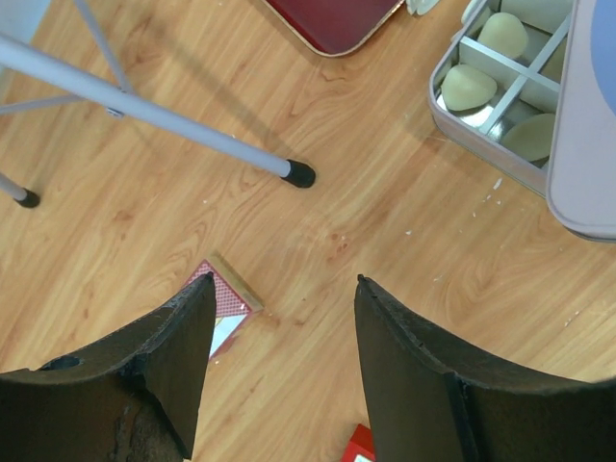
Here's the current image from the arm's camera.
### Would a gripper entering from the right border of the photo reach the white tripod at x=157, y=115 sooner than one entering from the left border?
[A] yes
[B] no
[B]

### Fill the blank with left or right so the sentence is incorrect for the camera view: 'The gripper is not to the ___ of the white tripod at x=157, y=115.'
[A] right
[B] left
[A]

